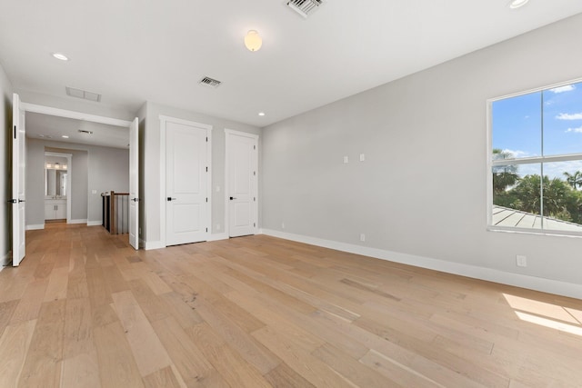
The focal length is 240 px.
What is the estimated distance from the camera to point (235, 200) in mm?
5684

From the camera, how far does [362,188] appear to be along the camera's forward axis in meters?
4.04

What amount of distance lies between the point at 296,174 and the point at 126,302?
3760mm

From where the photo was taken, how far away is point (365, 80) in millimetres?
3637

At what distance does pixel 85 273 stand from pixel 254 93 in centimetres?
357

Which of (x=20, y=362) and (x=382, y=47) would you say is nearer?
(x=20, y=362)

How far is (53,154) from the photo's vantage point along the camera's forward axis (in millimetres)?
8195

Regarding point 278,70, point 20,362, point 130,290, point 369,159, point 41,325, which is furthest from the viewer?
point 369,159

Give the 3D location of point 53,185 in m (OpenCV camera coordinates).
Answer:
(-8.93, -0.31, 8.88)

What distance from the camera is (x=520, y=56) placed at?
8.64 ft

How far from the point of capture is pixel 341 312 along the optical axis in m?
2.06

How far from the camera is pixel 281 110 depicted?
496 cm

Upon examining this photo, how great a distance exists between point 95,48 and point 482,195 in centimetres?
494

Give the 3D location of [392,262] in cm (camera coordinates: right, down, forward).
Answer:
(154, 103, 358)

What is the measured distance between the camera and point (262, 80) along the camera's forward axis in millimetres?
3627

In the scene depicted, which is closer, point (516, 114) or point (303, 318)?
point (303, 318)

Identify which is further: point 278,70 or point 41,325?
point 278,70

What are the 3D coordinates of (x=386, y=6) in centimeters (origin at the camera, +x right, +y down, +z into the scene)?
(90, -175, 221)

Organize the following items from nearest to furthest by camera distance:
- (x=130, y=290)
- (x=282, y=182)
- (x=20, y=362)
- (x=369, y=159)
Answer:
(x=20, y=362)
(x=130, y=290)
(x=369, y=159)
(x=282, y=182)

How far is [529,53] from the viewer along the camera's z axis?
2582 millimetres

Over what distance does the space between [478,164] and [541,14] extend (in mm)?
1519

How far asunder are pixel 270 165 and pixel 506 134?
14.4ft

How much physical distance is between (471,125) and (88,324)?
4.39 m
